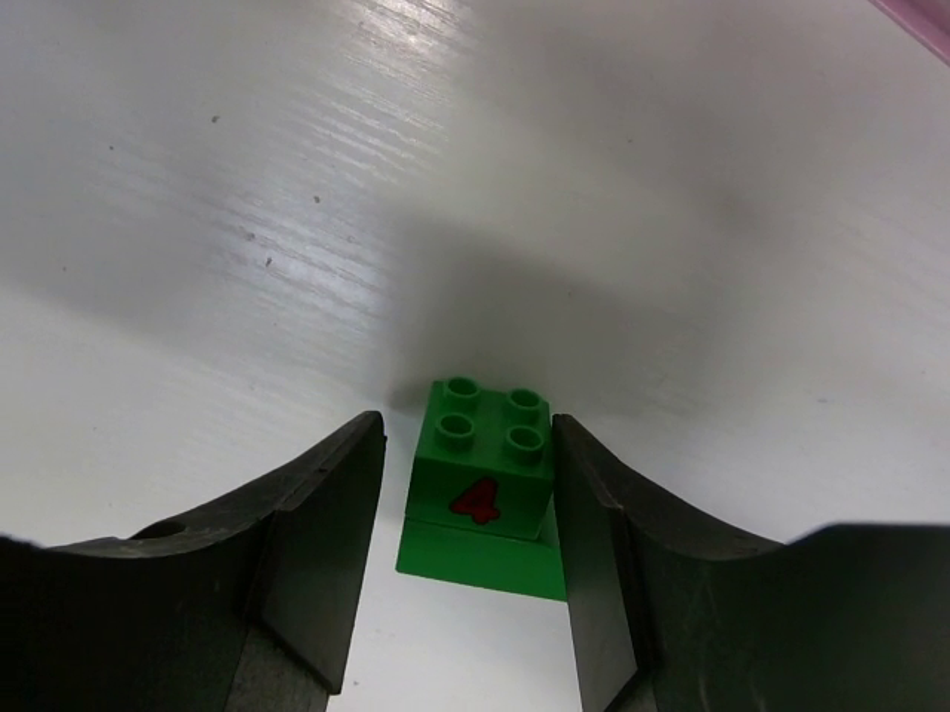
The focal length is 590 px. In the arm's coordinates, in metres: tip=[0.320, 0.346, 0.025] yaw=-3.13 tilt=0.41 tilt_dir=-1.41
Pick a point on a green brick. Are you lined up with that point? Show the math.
Green brick: at (483, 466)
Going straight down, the gripper lands at: (465, 426)
Error right in the image: about 0.006 m
Error up in the image: about 0.004 m
Image right, in the arm's axes = (cos(yaw), sin(yaw)) = (cos(-3.13), sin(-3.13)) = (-1.000, -0.012)
Image up, in the arm's axes = (-sin(yaw), cos(yaw)) = (0.012, -1.000)
Move = error right * image right + error up * image up = 0.006 * (-1.000, -0.012) + 0.004 * (0.012, -1.000) = (-0.006, -0.004) m
New position = tip + move = (0.320, 0.346) + (-0.006, -0.004) = (0.314, 0.342) m
Distance to move = sqrt((-0.006)^2 + (-0.004)^2) = 0.007 m
Lined up (within 0.02 m)? 0.007 < 0.02, so yes
